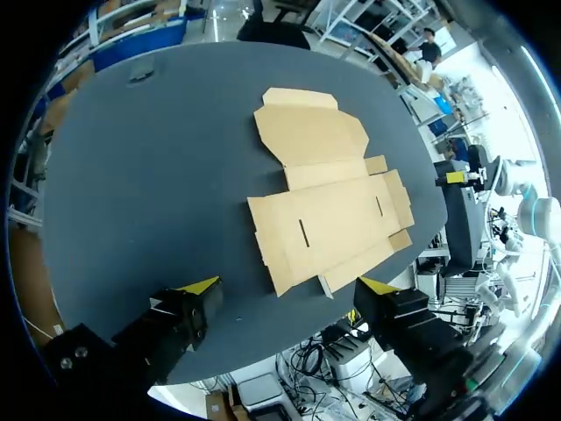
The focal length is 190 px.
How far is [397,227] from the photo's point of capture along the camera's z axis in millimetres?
374

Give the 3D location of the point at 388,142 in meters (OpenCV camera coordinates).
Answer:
(0.283, -0.210, 0.434)

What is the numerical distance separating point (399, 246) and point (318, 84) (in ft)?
1.415

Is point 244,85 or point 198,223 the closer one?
point 198,223

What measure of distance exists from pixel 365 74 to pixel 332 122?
1.387 feet

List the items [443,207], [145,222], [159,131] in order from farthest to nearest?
1. [443,207]
2. [159,131]
3. [145,222]

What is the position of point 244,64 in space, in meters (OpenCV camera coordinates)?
(-0.100, -0.352, 0.308)

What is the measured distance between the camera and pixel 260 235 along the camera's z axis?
23.4 cm

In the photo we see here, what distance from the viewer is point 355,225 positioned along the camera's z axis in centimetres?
32.6

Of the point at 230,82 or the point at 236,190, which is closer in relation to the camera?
the point at 236,190

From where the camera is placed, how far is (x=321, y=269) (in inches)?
11.19

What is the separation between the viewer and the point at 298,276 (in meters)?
0.267

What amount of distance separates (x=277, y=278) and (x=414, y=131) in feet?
2.410

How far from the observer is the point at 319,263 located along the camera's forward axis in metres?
0.284

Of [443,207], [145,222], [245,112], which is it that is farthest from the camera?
[443,207]

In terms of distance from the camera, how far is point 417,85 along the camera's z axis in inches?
33.50

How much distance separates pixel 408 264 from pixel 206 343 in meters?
0.457

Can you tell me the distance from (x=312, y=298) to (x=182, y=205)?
0.237 m

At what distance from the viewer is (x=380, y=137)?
42.4 cm

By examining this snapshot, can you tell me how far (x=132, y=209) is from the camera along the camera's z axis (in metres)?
0.191

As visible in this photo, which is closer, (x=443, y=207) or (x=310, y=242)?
(x=310, y=242)

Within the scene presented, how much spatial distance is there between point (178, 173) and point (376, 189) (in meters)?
0.378

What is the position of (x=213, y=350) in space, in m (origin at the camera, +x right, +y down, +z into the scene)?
(-0.108, 0.191, 0.197)
